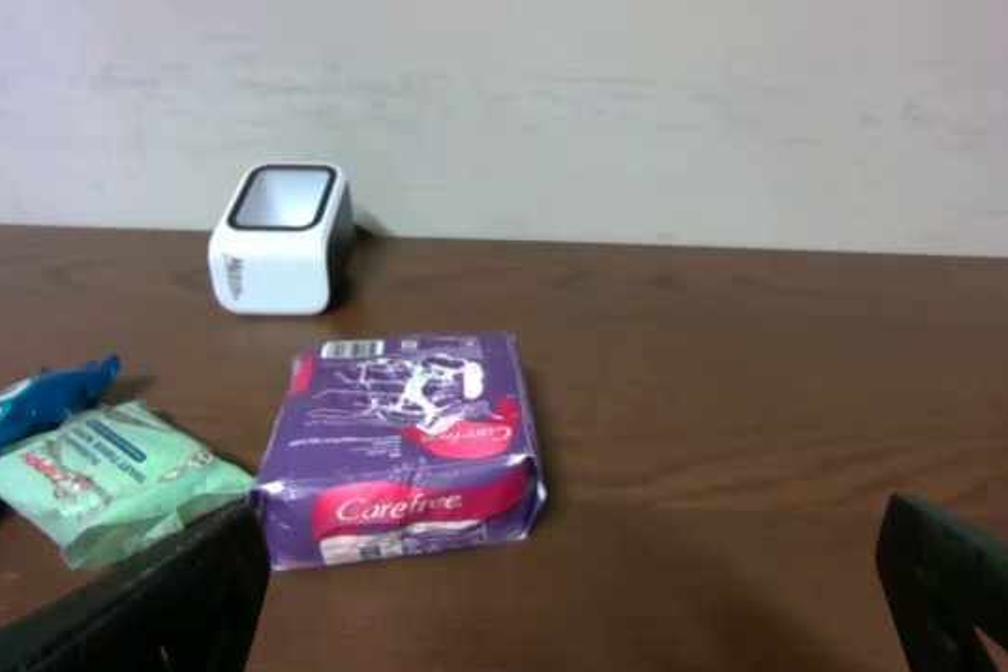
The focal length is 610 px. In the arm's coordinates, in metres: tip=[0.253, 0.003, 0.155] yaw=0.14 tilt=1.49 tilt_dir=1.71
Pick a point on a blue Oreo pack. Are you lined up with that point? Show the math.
Blue Oreo pack: at (51, 395)
Spot straight below the gripper: below the image
Error right in the image ≈ -0.280 m
Error up in the image ≈ 0.206 m
Image right, in the arm's axes = (cos(yaw), sin(yaw)) = (cos(0.14), sin(0.14)) = (0.990, 0.140)
Image up, in the arm's axes = (-sin(yaw), cos(yaw)) = (-0.140, 0.990)
Move = error right * image right + error up * image up = -0.280 * (0.990, 0.140) + 0.206 * (-0.140, 0.990) = (-0.306, 0.165) m
Target = tip + move = (0.253, 0.003) + (-0.306, 0.165) = (-0.053, 0.168) m
Length of the move = sqrt((-0.306)^2 + 0.165^2) = 0.348 m
Lined up (within 0.02 m)? 0.348 >= 0.02, so no
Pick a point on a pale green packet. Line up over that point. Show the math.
Pale green packet: at (109, 479)
Spot straight below the gripper: below the image
Error right in the image ≈ -0.210 m
Error up in the image ≈ 0.147 m
Image right, in the arm's axes = (cos(yaw), sin(yaw)) = (cos(0.14), sin(0.14)) = (0.990, 0.140)
Image up, in the arm's axes = (-sin(yaw), cos(yaw)) = (-0.140, 0.990)
Move = error right * image right + error up * image up = -0.210 * (0.990, 0.140) + 0.147 * (-0.140, 0.990) = (-0.228, 0.116) m
Target = tip + move = (0.253, 0.003) + (-0.228, 0.116) = (0.025, 0.119) m
Length of the move = sqrt((-0.228)^2 + 0.116^2) = 0.256 m
Lined up to begin with (within 0.02 m)? 0.256 >= 0.02, so no
